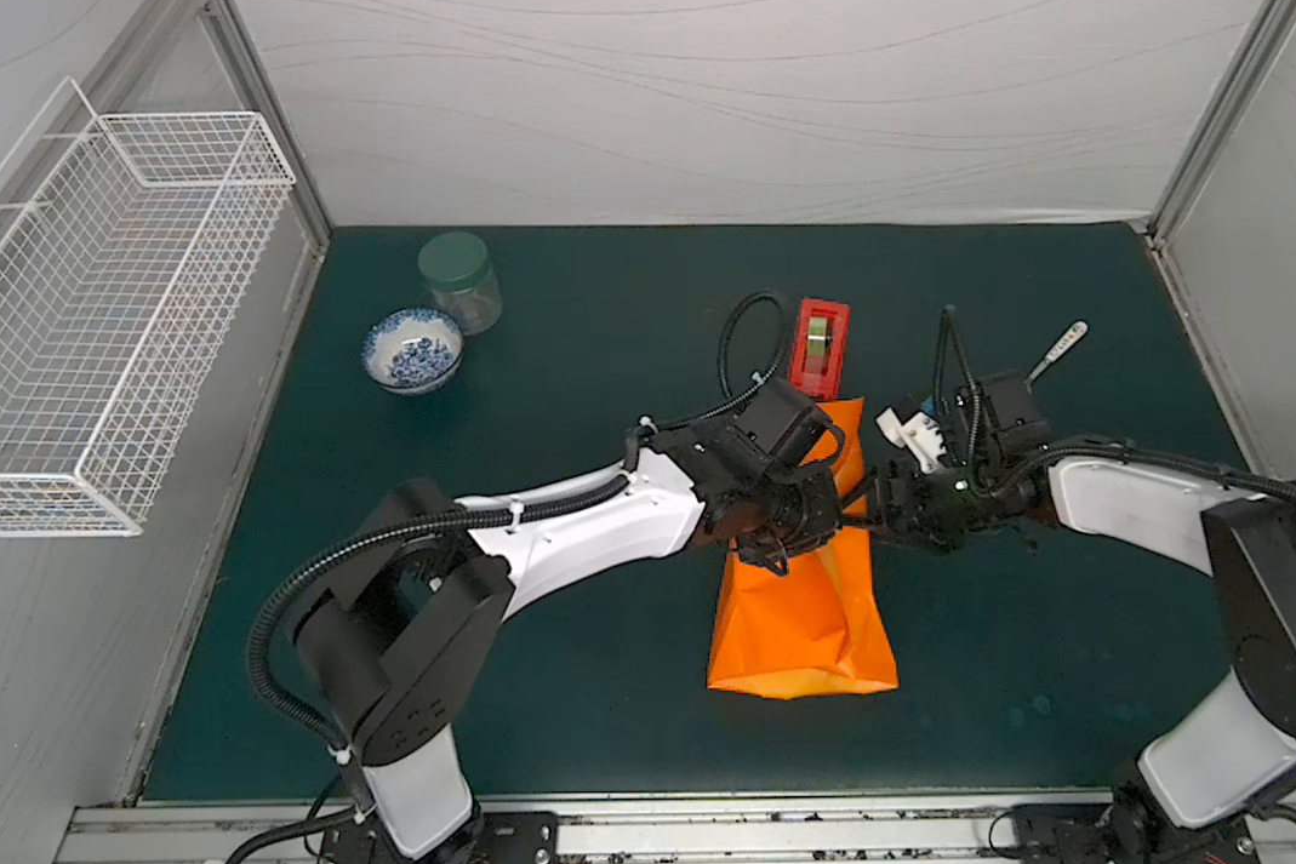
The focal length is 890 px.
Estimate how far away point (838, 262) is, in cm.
122.5
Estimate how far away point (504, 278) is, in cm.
111.7
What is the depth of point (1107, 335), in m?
1.122
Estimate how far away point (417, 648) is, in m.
0.459
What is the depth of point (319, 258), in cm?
124.6
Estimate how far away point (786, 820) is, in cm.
77.9
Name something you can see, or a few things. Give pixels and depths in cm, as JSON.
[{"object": "fork with white handle", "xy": [1079, 328], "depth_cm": 112.6}, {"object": "blue white ceramic bowl", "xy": [411, 350], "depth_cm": 109.4}, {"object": "green lidded glass jar", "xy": [458, 268], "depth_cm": 105.5}, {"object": "white wire basket", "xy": [44, 365], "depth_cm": 70.0}]
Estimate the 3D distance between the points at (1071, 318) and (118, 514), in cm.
102.2
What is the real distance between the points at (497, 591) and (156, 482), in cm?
32.7
